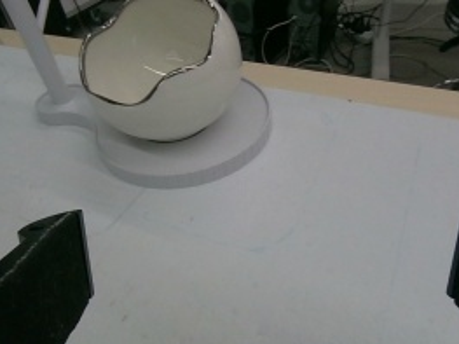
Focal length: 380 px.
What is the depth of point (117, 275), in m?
0.264
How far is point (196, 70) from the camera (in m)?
0.266
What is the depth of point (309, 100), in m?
0.380
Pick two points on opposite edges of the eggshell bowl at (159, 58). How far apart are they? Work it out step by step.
True span ≈ 13.2 cm
Opposite edges: (81, 70), (239, 70)
Apparent span = 239 - 81 = 158 px
